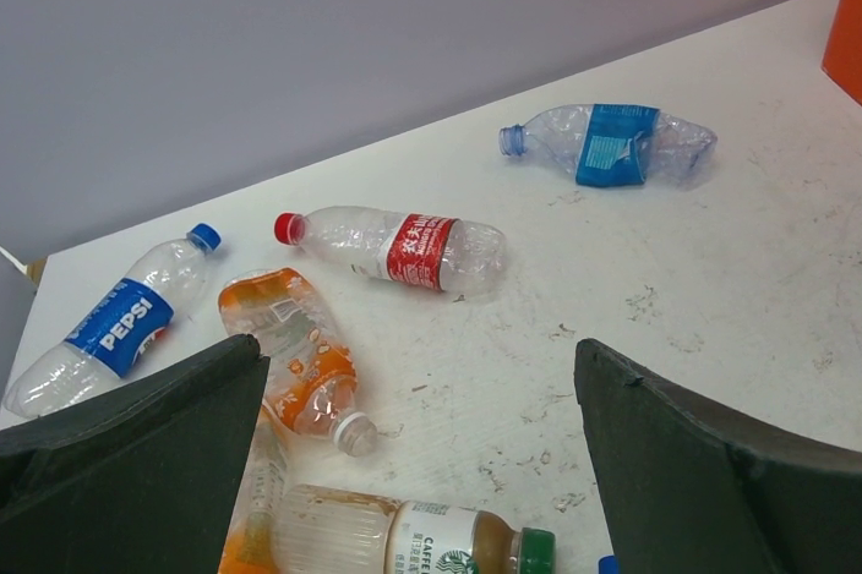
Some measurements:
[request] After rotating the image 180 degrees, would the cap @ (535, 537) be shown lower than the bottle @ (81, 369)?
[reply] no
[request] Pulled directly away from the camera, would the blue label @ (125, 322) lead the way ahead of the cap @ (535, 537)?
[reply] yes
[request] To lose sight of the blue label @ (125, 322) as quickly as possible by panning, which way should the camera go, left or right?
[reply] right
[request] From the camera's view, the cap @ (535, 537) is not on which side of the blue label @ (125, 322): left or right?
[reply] left
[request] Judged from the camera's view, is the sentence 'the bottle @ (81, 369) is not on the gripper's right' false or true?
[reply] true
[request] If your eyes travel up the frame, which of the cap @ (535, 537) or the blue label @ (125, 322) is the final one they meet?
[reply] the blue label
